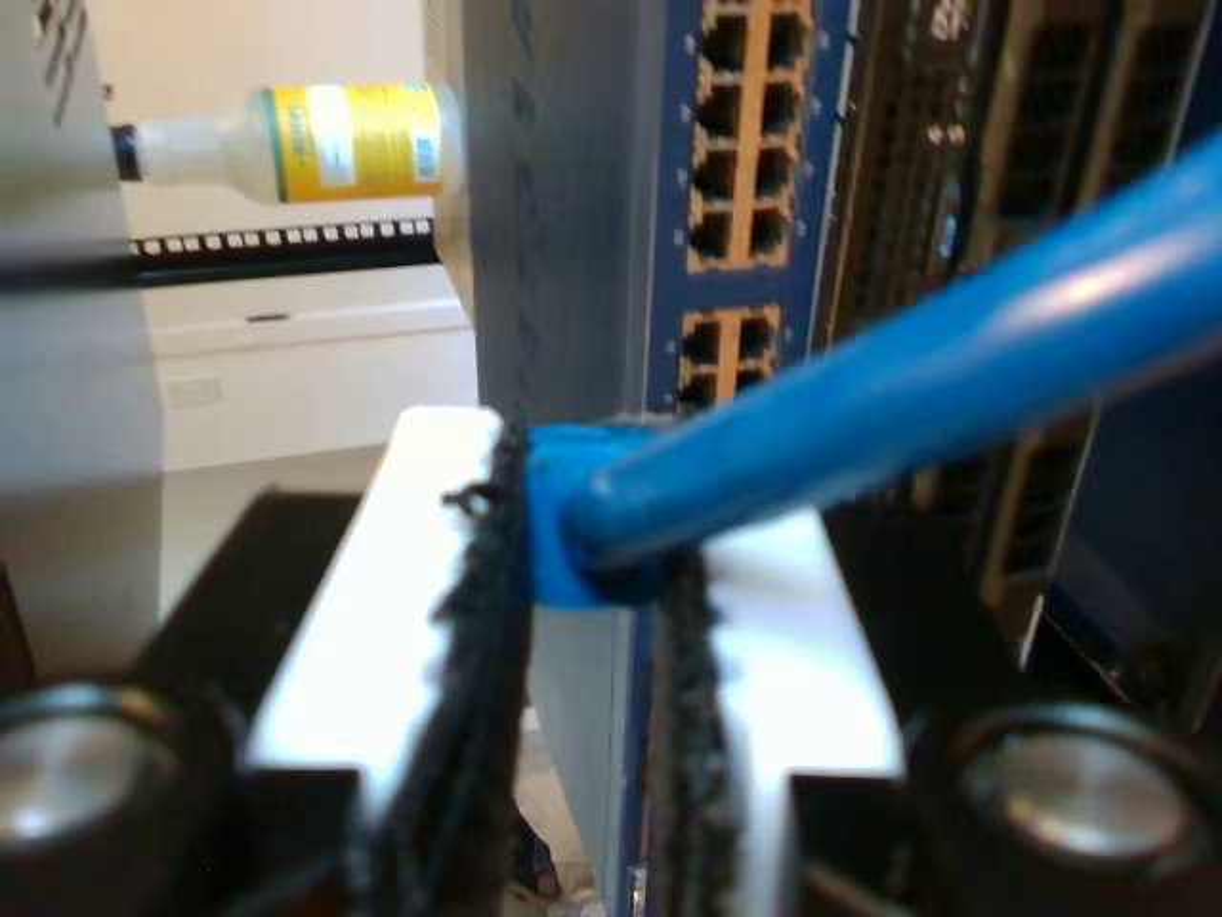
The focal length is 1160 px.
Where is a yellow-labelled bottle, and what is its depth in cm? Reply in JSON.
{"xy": [298, 144], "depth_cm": 66.4}
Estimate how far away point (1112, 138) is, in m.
0.270
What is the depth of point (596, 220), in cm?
29.8
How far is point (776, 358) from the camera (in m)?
0.291
